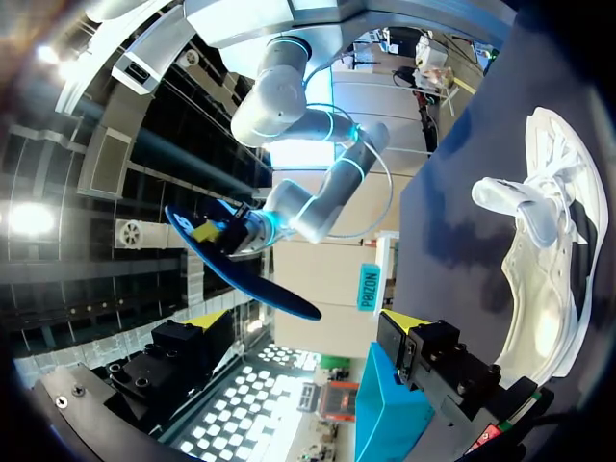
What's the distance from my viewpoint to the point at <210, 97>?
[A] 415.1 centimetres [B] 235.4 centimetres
[A]
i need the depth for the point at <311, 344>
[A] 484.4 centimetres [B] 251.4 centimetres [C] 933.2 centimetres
[B]
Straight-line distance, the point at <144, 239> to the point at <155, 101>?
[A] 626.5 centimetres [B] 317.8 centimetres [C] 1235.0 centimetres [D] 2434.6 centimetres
[B]
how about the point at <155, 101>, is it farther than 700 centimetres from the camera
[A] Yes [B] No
[B]
